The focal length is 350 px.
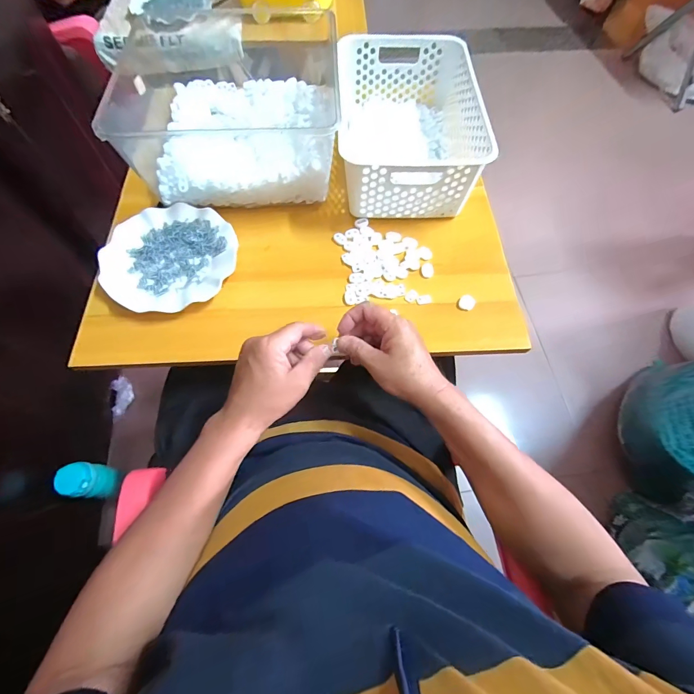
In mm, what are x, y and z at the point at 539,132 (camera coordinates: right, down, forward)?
(896, -998, 1638)

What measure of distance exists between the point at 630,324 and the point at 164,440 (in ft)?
4.476

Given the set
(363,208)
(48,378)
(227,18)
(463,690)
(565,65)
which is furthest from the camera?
(565,65)

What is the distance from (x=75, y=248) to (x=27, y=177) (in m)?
0.146

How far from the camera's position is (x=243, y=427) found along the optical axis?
34.1cm

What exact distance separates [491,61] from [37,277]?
189.5 cm

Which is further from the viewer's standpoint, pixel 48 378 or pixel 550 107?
pixel 550 107

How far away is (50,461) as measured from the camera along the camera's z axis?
0.711 meters

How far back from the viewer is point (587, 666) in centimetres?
18.2

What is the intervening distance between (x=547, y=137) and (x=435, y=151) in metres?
1.479

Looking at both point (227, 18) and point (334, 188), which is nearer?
point (334, 188)

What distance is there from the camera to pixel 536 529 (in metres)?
0.323

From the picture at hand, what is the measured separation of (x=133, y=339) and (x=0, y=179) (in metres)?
0.439

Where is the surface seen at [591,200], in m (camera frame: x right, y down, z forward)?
(0.993, -0.595, 1.428)

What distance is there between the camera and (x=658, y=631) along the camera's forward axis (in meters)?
0.256

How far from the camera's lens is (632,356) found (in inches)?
44.88

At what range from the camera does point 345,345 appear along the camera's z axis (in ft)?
1.313

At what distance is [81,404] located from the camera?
0.781 m

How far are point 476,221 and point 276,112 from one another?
0.389 meters

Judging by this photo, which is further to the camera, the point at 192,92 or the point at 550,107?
the point at 550,107

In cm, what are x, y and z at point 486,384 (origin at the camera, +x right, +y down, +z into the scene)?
(46.9, 12.6, 118.3)

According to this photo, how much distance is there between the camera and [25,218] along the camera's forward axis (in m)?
0.648

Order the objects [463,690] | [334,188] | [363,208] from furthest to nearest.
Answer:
[334,188] → [363,208] → [463,690]
